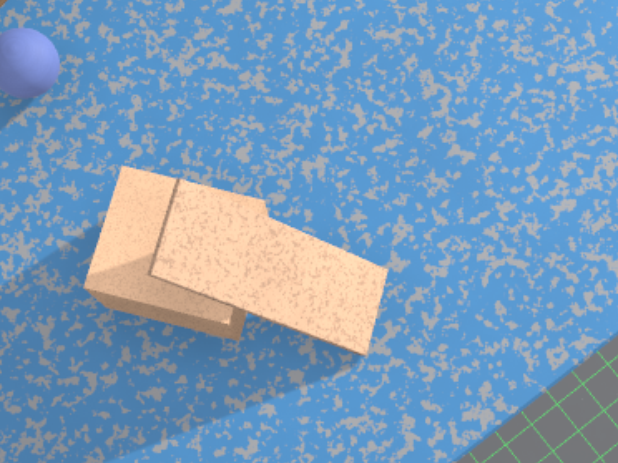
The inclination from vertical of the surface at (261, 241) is 53°.
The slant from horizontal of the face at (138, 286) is 0°.
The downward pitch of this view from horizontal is 74°.
